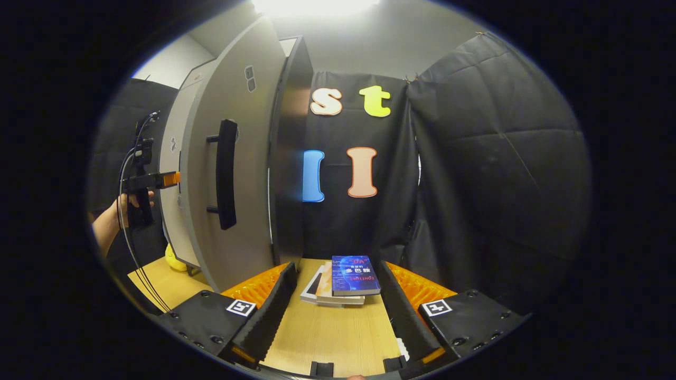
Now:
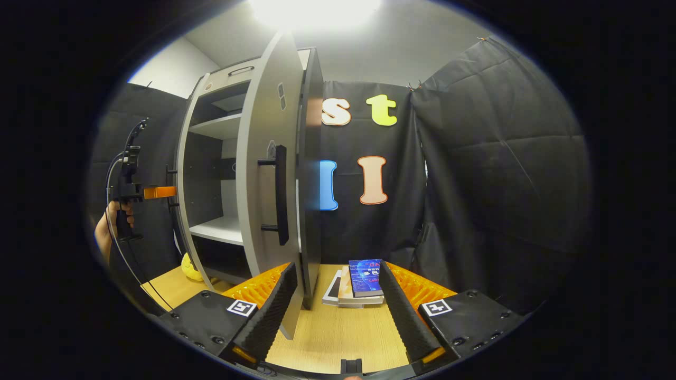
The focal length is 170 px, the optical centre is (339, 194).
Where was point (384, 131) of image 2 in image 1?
[376, 122]
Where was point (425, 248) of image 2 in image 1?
[415, 246]
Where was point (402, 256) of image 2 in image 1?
[391, 253]
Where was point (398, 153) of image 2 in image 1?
[390, 146]
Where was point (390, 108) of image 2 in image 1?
[383, 100]
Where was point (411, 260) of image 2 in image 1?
[401, 258]
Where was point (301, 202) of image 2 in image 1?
[274, 191]
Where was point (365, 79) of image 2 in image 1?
[360, 71]
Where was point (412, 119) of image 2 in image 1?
[407, 111]
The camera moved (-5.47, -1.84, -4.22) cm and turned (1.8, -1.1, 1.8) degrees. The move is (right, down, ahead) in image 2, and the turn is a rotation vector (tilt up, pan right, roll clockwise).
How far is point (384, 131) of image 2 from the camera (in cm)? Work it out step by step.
Same point in image 1: (376, 122)
Lens distortion: too large to triangulate
Depth by eye ~ 95.2 cm
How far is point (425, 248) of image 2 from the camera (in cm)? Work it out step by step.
Same point in image 1: (415, 246)
Lens distortion: too large to triangulate
Depth by eye ~ 90.7 cm
